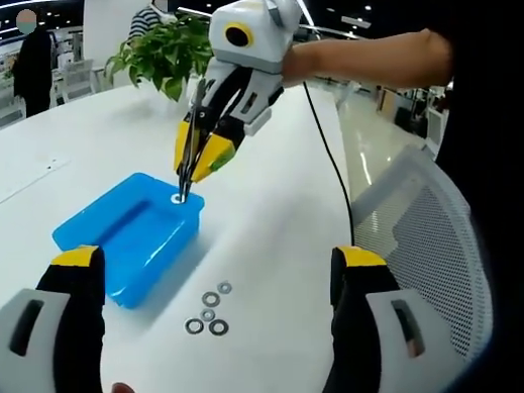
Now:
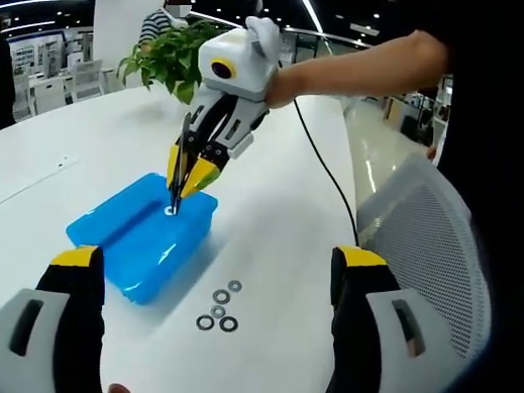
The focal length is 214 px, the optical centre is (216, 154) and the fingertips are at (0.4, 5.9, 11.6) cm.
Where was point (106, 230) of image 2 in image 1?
[94, 232]
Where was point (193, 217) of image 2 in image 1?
[183, 216]
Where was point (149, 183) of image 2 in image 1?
[136, 182]
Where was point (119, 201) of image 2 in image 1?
[107, 202]
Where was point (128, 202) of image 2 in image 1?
[116, 202]
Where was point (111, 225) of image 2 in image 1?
[100, 226]
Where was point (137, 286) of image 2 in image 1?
[123, 291]
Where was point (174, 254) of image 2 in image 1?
[161, 255]
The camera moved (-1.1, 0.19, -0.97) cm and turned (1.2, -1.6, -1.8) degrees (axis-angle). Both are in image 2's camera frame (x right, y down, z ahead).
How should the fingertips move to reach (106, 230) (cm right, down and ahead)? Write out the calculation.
Same point in image 1: (94, 232)
Lens distortion: too large to triangulate
Depth by eye ≈ 24.9 cm
Right of the camera ≈ -14.9 cm
Down from the camera ≈ 10.4 cm
Offset = (right, down, depth) − fingertips = (-14.9, 10.4, 24.9) − (0.4, 5.9, 11.6) = (-15.3, 4.5, 13.3) cm
Between the fingers? no
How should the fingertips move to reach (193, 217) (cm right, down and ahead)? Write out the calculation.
Same point in image 1: (183, 216)
Lens distortion: small
Without the rotation = (183, 216) rotated by (-1.2, 1.6, 1.8) degrees = (187, 220)
Shift in x = 187 − 193 = -6 px, too small to triangulate
Depth by eye ≈ 30.3 cm
Right of the camera ≈ -3.4 cm
Down from the camera ≈ 9.3 cm
Offset = (right, down, depth) − fingertips = (-3.4, 9.3, 30.3) − (0.4, 5.9, 11.6) = (-3.8, 3.4, 18.7) cm
Between the fingers? no
